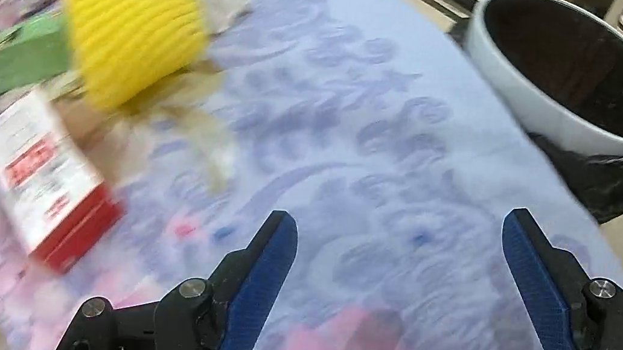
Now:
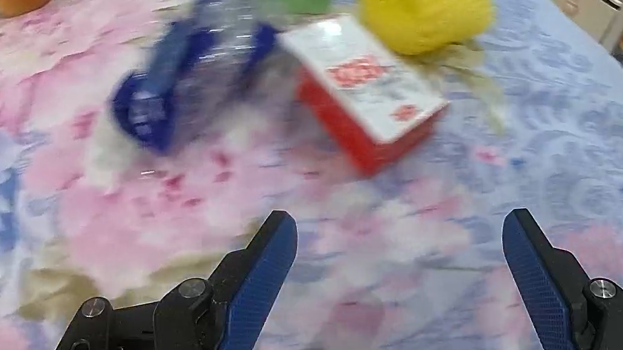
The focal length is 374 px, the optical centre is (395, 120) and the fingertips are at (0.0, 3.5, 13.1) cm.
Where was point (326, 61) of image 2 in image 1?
[10, 155]
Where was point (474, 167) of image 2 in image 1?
[166, 249]
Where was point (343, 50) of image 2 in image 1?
[25, 135]
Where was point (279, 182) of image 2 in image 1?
[4, 283]
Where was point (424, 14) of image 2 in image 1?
[88, 65]
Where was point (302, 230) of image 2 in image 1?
[20, 332]
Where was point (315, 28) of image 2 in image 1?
[10, 112]
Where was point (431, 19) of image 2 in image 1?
[96, 70]
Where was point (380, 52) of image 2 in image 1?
[54, 128]
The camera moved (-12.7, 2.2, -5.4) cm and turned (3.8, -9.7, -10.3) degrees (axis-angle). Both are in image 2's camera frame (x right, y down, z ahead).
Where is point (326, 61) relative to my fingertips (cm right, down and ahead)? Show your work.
Match in image 1: (10, 155)
Lens distortion: too large to triangulate
Depth by eye ≈ 18.2 cm
Right of the camera = (x - centre x) * depth / focal length = (326 - 395) * 18.2 / 374 = -3.4 cm
Down from the camera = (y - centre y) * depth / focal length = (61 - 120) * 18.2 / 374 = -2.9 cm
From the fingertips = (right, down, depth) - fingertips = (-3.4, -2.9, 18.2) - (0.0, 3.5, 13.1) = (-3.4, -6.4, 5.1) cm
Between the fingers? no
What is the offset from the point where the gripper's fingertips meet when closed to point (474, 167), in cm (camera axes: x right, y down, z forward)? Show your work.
Match in image 1: (166, 249)
Lens distortion: too large to triangulate
Depth by eye ≈ 19.8 cm
Right of the camera ≈ 4.3 cm
Down from the camera ≈ 2.6 cm
From the fingertips = (right, down, depth) - fingertips = (4.3, 2.6, 19.8) - (0.0, 3.5, 13.1) = (4.3, -0.9, 6.7) cm
Between the fingers? no
